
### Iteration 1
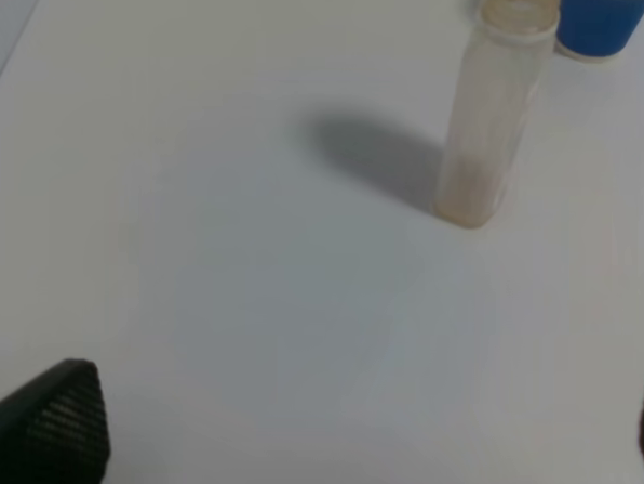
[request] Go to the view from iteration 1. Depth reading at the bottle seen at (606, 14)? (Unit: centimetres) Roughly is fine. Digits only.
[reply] 47

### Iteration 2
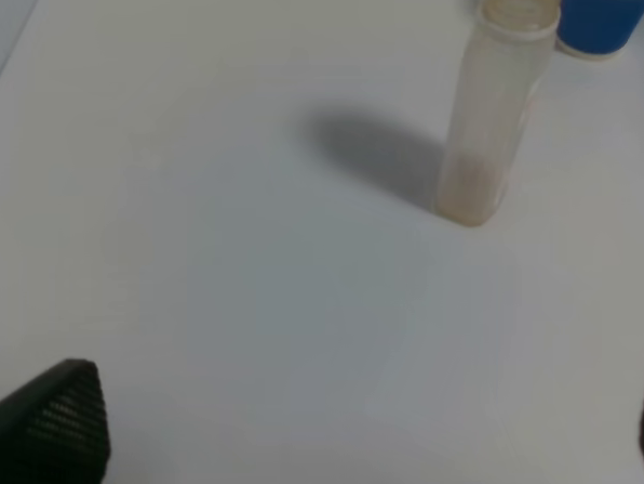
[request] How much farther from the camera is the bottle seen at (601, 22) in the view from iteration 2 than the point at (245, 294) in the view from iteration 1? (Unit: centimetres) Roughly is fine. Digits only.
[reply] 10
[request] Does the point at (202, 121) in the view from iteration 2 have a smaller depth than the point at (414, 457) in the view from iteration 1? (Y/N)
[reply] N
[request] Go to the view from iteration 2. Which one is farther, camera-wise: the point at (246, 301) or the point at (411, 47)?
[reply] point at (411, 47)
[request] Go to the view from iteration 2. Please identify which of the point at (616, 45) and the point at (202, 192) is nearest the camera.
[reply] point at (202, 192)
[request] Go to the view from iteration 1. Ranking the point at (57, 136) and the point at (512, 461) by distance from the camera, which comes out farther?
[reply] point at (57, 136)
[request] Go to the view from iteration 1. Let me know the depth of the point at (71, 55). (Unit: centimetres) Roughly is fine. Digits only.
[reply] 52
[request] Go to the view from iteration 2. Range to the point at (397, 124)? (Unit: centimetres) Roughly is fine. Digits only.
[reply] 46
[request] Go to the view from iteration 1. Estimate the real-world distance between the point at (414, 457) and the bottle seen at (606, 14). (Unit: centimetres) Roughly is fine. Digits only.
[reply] 34
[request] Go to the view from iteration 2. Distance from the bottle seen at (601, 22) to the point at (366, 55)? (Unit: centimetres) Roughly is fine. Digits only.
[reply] 17
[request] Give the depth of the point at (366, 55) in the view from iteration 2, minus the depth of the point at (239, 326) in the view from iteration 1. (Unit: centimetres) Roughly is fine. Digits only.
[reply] 15
